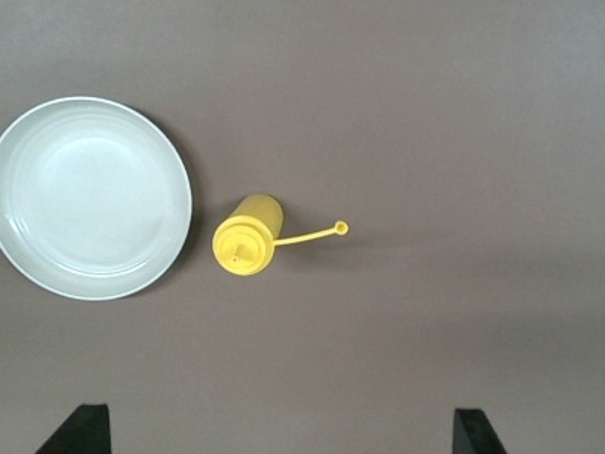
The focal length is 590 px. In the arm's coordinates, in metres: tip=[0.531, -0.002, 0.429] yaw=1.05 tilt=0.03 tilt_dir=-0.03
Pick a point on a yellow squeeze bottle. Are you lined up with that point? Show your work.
Yellow squeeze bottle: at (246, 240)
Spot straight below the gripper: (302, 233)
Offset right in the picture ≈ -0.042 m
Offset up in the picture ≈ -0.002 m
Picture right, in the arm's axes = (cos(yaw), sin(yaw)) = (cos(1.05), sin(1.05)) = (0.498, 0.867)
Picture up, in the arm's axes = (-sin(yaw), cos(yaw)) = (-0.867, 0.498)
Move = offset right × picture right + offset up × picture up = -0.042 × (0.498, 0.867) + (-0.002) × (-0.867, 0.498) = (-0.019, -0.037) m
Goal = tip + move = (0.531, -0.002) + (-0.019, -0.037) = (0.512, -0.039) m
Length of the move = √((-0.019)² + (-0.037)²) = 0.042 m
Lined up (within 0.02 m)? 0.042 ≥ 0.02, so no
